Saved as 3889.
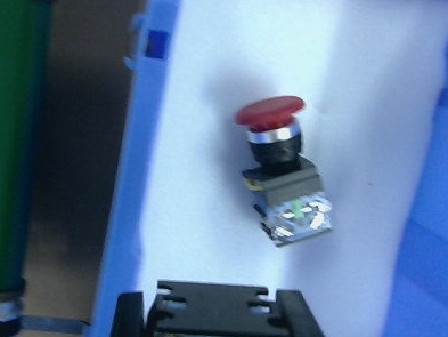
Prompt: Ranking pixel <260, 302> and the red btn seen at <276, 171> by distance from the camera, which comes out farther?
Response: red btn seen at <276, 171>

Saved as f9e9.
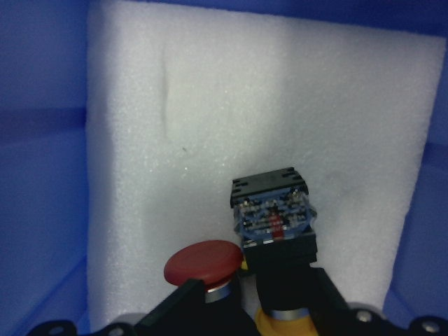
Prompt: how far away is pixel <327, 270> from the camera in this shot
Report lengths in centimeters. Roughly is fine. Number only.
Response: 20

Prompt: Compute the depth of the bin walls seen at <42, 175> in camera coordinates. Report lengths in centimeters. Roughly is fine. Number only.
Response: 15

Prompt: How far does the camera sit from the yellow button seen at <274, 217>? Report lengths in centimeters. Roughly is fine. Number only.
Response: 15

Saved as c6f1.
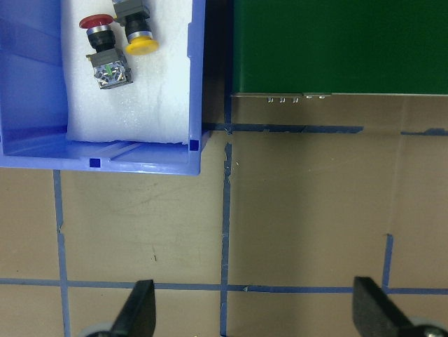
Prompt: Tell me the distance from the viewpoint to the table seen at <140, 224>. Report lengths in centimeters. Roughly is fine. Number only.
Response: 46

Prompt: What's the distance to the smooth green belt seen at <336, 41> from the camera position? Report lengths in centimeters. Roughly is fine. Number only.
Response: 35

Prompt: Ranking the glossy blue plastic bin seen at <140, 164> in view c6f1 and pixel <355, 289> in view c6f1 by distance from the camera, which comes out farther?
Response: glossy blue plastic bin seen at <140, 164> in view c6f1

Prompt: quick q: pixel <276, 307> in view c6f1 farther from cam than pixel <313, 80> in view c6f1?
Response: yes

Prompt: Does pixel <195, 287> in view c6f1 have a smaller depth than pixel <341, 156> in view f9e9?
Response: no

